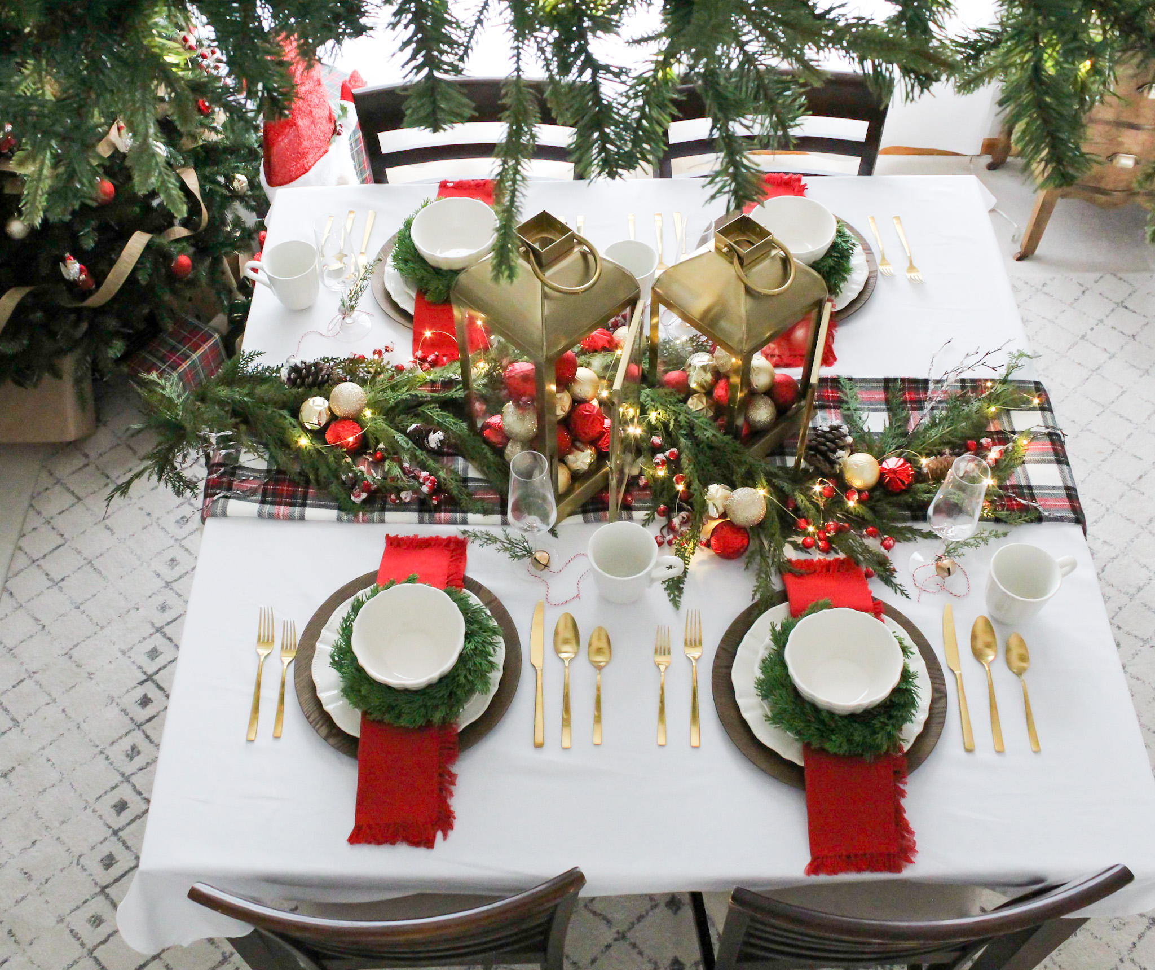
Is the plaid table runner more than 3.5 metres from where the picture was taken?
[A] No
[B] Yes
A
Find the distance between the gold lantern at pixel column 539, row 355 and the camera.
[A] 2.90 metres
[B] 1.39 metres
[C] 4.18 metres
[D] 2.01 metres
D
how far away is the spot at pixel column 219, row 611 from the camera in this shot
[A] 1.42 metres
[B] 2.13 metres
B
Is the separation between the spot at pixel column 488, row 537 and the camera under 3 metres?
[A] Yes
[B] No
A
Estimate how far from the lens the spot at pixel column 901, row 333 is.
[A] 3.53 metres
[B] 2.44 metres
B
does the red fringed napkin at pixel column 849, row 782 exceed 3 metres in distance from the camera
[A] Yes
[B] No
B
Give the depth of the white dinner plate at pixel column 760, row 706 relative to the camera.
[A] 1.03 metres
[B] 0.52 metres
[C] 0.27 metres
[D] 2.01 metres
D
Measure the straight-line distance from the gold lantern at pixel column 539, row 355 to the wooden charger plate at pixel column 774, row 758.
[A] 0.31 metres
[B] 0.07 metres
[C] 0.65 metres
[D] 0.15 metres
C
